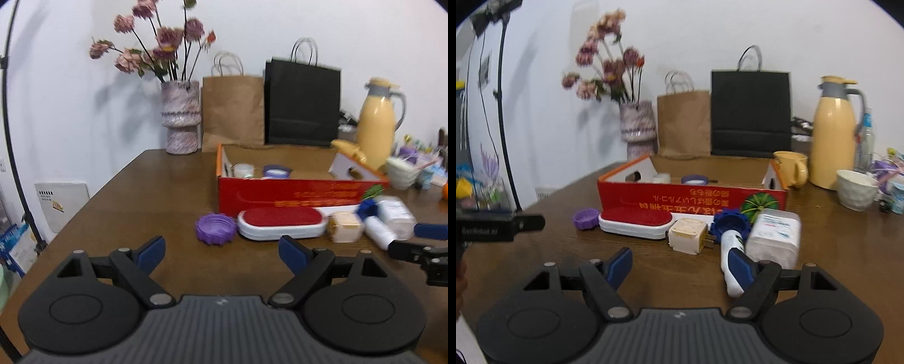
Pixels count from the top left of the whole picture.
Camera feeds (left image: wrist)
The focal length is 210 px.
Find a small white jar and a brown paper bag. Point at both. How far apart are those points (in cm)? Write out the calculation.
Small white jar: pixel (243, 170), depth: about 47.1 cm
Brown paper bag: pixel (232, 109), depth: about 64.8 cm
Difference in the image plane: about 21.5 cm
Depth difference = 64.8 - 47.1 = 17.7 cm
Distance = sqrt(difference in the image plane^2 + depth difference^2) = sqrt(21.5^2 + 17.7^2) = 27.8 cm
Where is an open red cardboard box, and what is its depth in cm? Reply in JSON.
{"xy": [293, 193], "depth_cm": 30.9}
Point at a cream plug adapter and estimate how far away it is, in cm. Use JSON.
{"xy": [345, 229], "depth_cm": 25.4}
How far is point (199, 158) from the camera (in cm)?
61.8
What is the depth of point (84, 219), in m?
0.31
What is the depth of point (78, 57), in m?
0.59
